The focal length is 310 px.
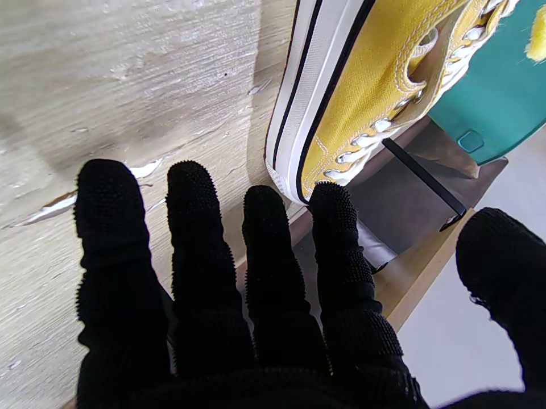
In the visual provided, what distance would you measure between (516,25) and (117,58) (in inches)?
18.98

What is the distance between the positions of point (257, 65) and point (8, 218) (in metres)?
0.121

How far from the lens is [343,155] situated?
0.645ft

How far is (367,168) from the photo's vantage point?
2.044ft

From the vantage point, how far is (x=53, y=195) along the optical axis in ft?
0.387

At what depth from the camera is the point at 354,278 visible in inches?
4.52

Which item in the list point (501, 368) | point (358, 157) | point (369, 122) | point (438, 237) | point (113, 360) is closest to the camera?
point (113, 360)

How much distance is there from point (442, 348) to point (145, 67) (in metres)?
0.550

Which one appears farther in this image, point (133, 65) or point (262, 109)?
point (262, 109)

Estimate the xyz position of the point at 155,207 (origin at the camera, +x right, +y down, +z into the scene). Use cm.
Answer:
(-6.8, 0.2, 18.1)

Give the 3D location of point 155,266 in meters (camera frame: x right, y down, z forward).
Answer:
(-0.092, 0.049, 0.244)

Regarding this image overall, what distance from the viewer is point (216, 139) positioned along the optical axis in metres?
0.174

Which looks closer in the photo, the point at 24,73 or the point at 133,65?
the point at 24,73

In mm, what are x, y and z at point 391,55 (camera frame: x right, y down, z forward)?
(47, -60, 124)

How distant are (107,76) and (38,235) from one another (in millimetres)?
77

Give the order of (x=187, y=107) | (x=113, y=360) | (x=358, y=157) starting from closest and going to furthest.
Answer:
(x=113, y=360) < (x=187, y=107) < (x=358, y=157)

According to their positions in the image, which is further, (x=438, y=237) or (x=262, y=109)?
(x=438, y=237)

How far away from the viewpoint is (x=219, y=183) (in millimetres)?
219

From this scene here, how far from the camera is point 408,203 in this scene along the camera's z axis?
23.93 inches

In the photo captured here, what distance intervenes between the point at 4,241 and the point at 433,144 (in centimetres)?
72.9

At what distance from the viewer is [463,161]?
0.656 meters

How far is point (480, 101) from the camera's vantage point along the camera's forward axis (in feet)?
1.325

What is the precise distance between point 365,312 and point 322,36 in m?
0.114
